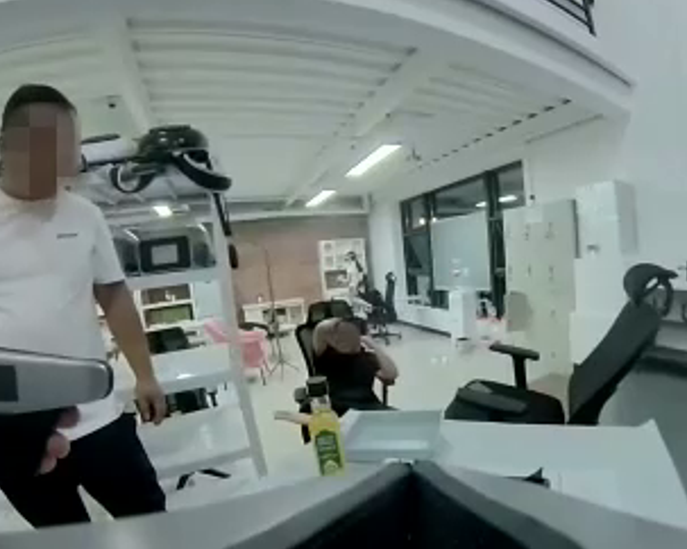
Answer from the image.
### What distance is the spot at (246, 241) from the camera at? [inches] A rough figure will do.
233 in

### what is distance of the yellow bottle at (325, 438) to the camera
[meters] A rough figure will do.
0.51 m

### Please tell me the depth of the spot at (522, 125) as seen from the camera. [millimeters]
3441 mm

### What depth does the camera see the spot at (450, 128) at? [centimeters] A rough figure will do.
375 cm

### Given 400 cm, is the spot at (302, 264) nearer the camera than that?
No

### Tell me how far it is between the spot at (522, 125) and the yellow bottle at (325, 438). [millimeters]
4095 mm

